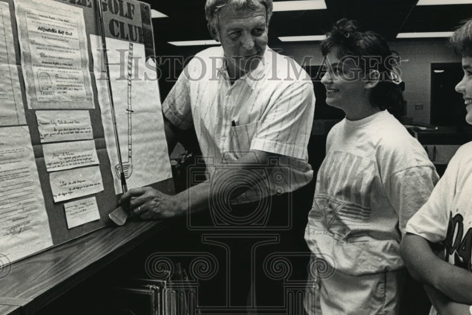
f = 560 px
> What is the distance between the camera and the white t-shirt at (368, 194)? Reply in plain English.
Looks like 184 centimetres.
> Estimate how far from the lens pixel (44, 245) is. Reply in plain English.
It's roughly 187 centimetres from the lens.
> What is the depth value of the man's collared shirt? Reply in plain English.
Around 216 centimetres.
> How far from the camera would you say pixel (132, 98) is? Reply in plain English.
Pixel (132, 98) sits about 230 centimetres away.
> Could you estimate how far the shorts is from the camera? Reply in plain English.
Around 194 centimetres.
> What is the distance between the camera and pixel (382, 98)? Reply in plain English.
Close to 185 centimetres.
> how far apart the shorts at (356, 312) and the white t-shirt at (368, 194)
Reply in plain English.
The distance is about 42 centimetres.
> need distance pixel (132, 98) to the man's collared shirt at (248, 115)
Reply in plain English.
About 50 centimetres, straight-line.
